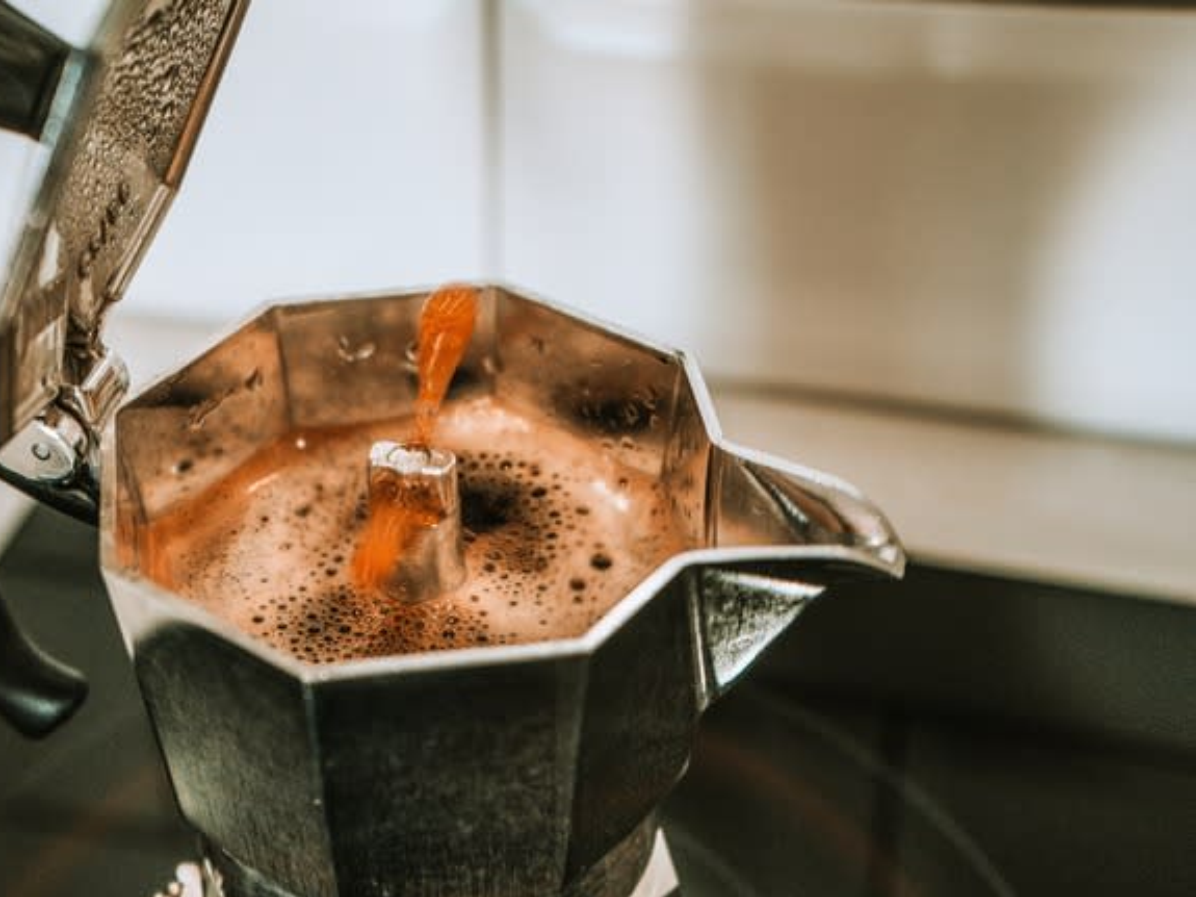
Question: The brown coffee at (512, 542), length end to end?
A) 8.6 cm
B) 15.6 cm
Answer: A

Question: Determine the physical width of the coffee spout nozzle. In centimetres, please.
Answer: 1.4 cm

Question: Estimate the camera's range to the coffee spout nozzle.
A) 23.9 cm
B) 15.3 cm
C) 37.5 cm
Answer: C

